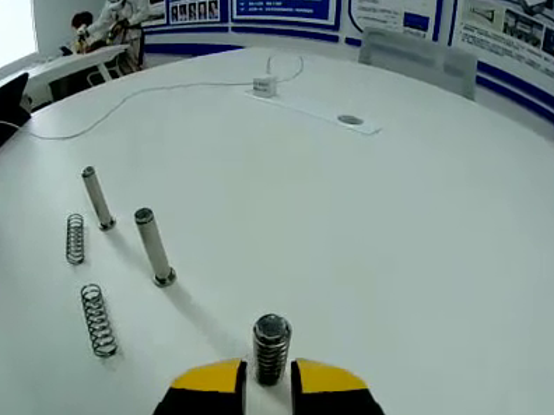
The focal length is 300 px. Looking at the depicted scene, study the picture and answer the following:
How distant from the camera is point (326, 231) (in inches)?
9.29

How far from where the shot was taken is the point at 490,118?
0.606 metres

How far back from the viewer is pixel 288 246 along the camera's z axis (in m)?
0.221

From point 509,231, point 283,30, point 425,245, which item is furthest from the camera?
point 283,30

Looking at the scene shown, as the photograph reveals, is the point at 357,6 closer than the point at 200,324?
No

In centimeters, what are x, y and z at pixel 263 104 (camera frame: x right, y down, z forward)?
(-2.2, -17.5, 47.5)

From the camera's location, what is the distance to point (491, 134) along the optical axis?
493 mm

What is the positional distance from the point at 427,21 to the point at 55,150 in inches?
83.45

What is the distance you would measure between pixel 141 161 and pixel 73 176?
9.1 centimetres

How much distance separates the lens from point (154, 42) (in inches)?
134.22

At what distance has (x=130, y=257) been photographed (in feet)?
0.667

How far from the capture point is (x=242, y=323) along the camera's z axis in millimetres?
168

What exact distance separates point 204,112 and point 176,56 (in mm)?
3567

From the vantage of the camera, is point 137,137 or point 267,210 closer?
point 267,210

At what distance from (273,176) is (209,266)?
0.417 ft

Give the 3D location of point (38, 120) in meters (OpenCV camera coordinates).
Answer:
(-0.535, -0.206, 0.484)

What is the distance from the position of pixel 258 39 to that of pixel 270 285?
110.17 inches

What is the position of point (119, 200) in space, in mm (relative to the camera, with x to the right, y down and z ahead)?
(-153, -8, 258)

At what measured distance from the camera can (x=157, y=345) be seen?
0.151m

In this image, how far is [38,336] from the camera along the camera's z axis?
13.8 cm

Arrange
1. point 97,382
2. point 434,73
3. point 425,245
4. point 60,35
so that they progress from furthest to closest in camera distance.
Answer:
point 60,35 > point 434,73 > point 425,245 > point 97,382

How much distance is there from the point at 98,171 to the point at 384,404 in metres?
0.354

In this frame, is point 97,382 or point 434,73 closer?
point 97,382
